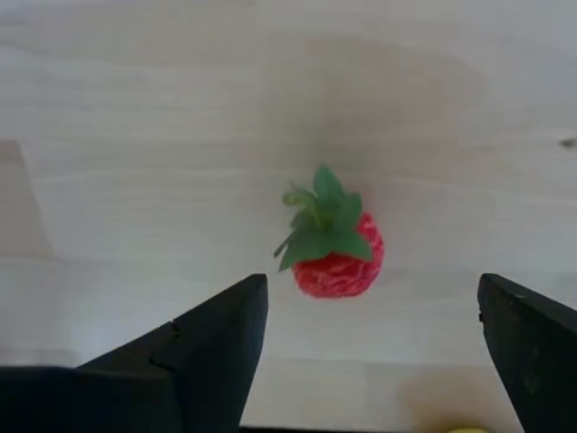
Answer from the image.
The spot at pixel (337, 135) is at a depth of 13 centimetres.
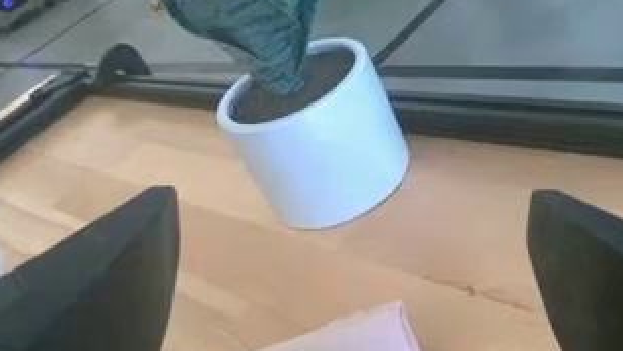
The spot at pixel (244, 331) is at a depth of 34 centimetres.
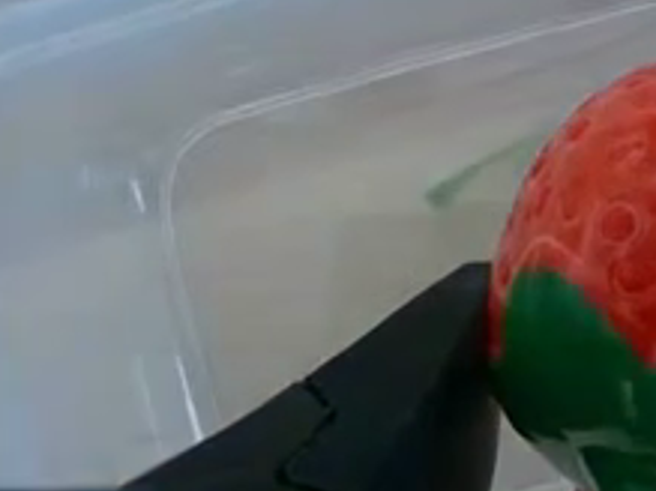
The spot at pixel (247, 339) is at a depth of 19 centimetres.
